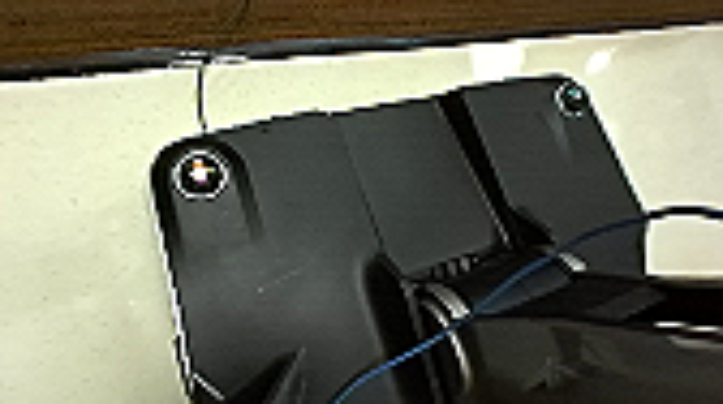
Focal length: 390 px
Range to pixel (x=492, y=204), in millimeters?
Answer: About 543 millimeters.
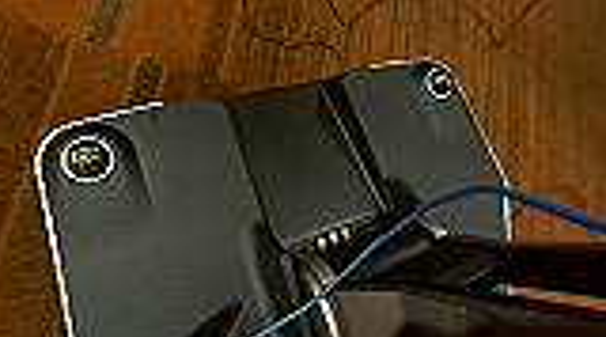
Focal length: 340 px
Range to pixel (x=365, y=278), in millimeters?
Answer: About 343 millimeters.
